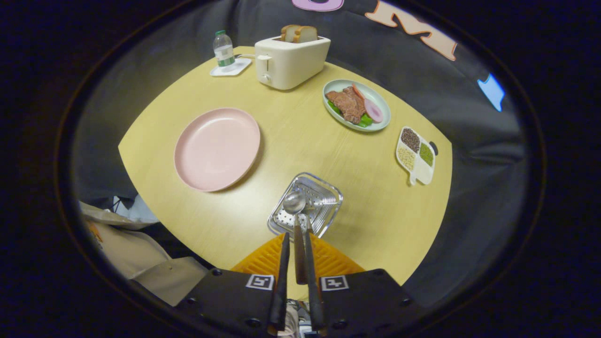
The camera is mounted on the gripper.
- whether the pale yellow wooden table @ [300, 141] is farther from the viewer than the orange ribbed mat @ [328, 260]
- Yes
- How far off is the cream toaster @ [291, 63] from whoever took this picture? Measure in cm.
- 26.3 cm
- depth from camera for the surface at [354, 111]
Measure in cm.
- 32.0 cm
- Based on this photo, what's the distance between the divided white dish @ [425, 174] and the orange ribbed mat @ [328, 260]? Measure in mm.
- 419 mm
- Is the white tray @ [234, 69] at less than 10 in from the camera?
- No
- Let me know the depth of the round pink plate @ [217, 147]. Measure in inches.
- 12.3 in
